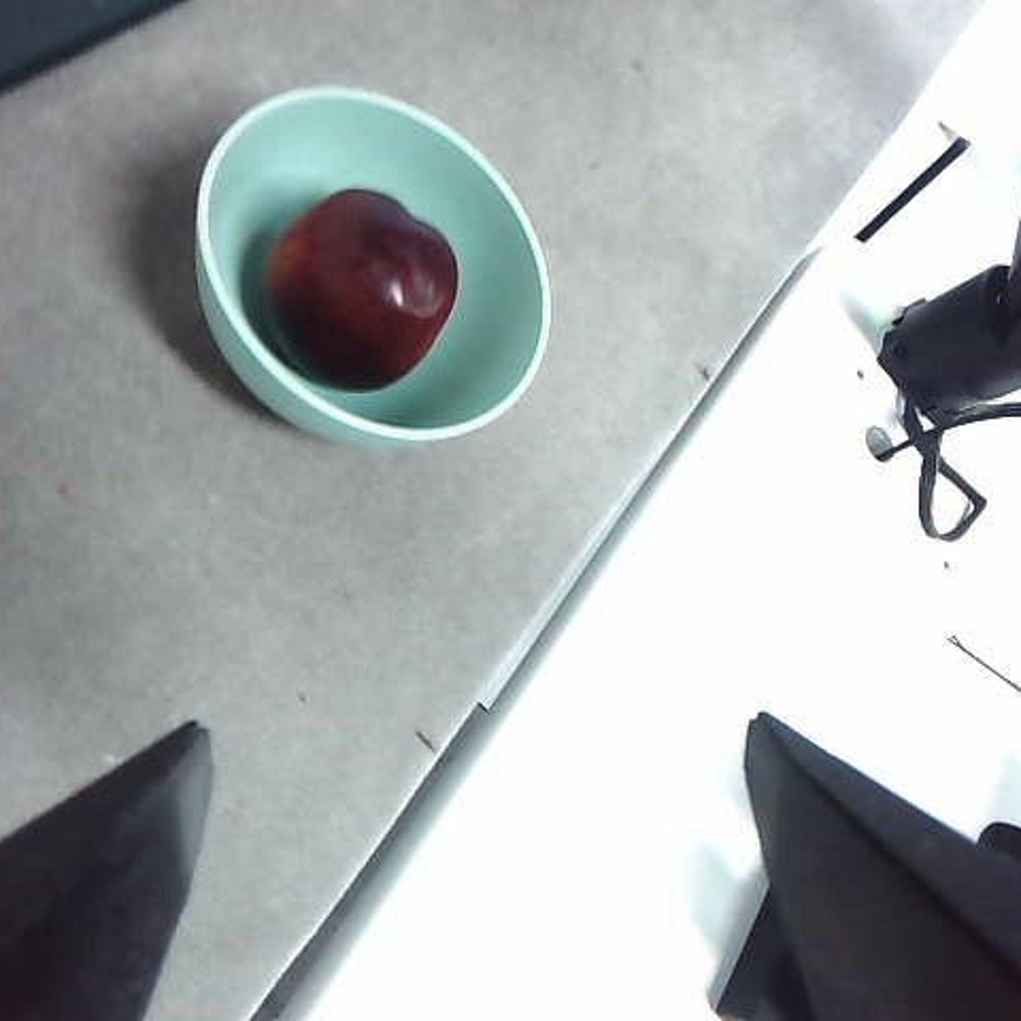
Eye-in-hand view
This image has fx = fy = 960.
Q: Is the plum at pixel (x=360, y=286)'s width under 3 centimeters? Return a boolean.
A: False
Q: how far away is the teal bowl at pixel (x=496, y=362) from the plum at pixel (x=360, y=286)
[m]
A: ~0.062 meters
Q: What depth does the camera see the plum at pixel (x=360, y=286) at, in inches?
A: ~11.7 inches
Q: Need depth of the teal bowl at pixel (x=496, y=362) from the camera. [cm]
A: ~34.0 centimeters
